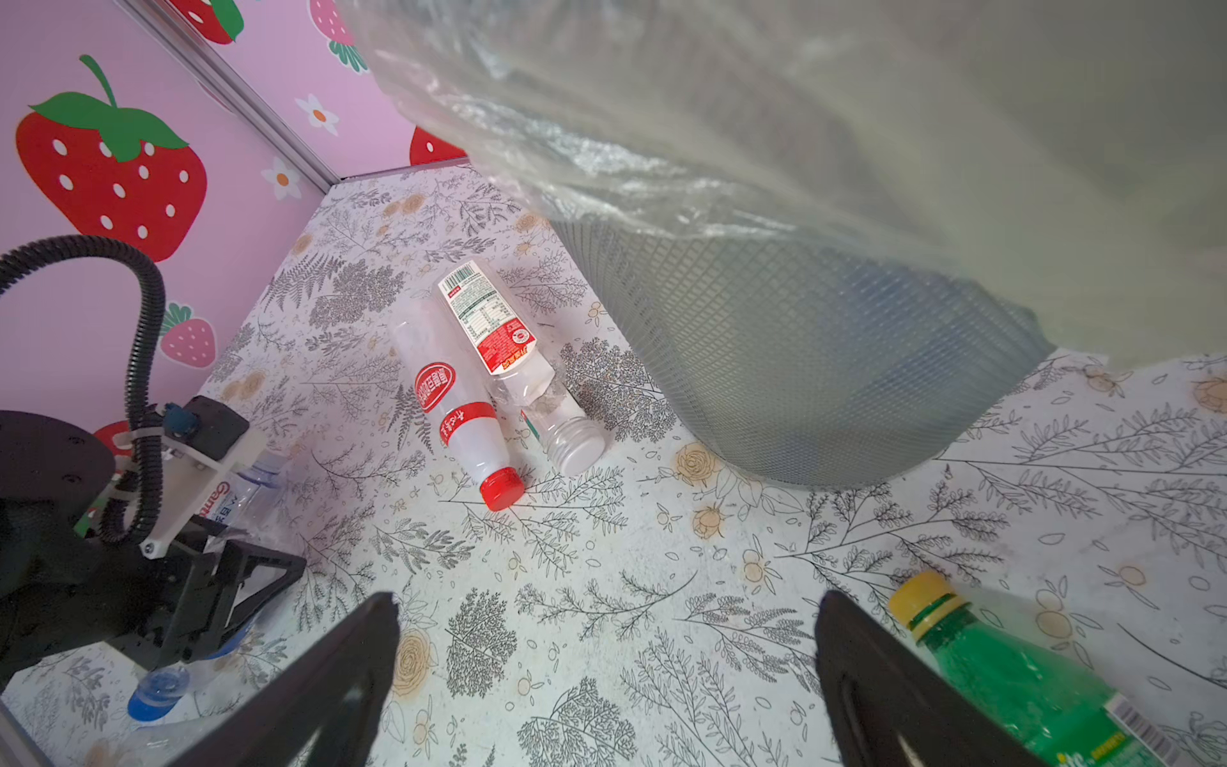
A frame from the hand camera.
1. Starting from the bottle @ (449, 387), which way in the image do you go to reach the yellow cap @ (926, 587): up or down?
Down
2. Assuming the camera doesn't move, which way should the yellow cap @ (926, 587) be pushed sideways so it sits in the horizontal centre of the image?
Left
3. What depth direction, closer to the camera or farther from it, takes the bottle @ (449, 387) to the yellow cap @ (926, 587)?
Closer
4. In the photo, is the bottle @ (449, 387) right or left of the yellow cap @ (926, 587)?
Left
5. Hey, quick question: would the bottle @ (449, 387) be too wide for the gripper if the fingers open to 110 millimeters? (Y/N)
N
